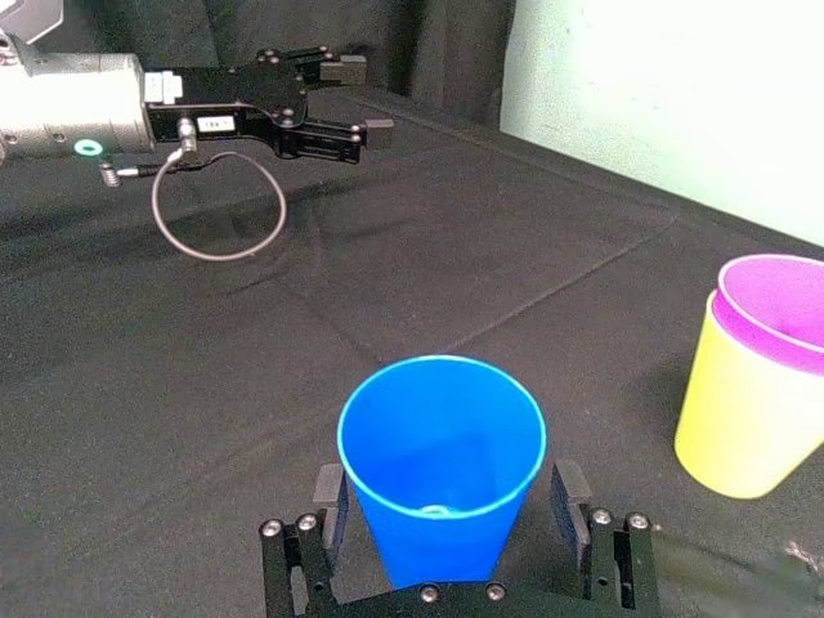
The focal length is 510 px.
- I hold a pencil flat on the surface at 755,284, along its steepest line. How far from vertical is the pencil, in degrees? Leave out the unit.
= 14
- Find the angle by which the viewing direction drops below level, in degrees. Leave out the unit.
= 37
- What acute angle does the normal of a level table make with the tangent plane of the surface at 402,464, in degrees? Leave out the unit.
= 5
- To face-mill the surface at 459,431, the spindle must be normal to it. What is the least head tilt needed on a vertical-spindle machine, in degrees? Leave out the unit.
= 84
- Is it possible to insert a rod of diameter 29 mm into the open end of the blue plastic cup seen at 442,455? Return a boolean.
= true
